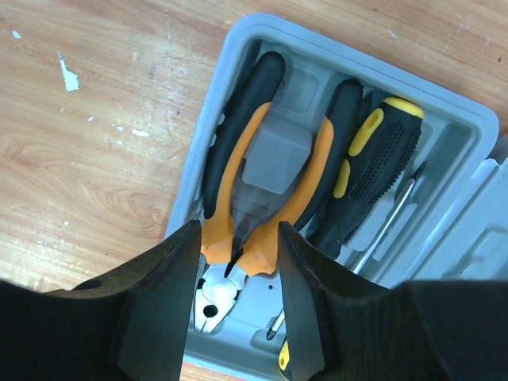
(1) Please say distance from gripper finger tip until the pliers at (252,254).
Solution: The gap is 17 mm.
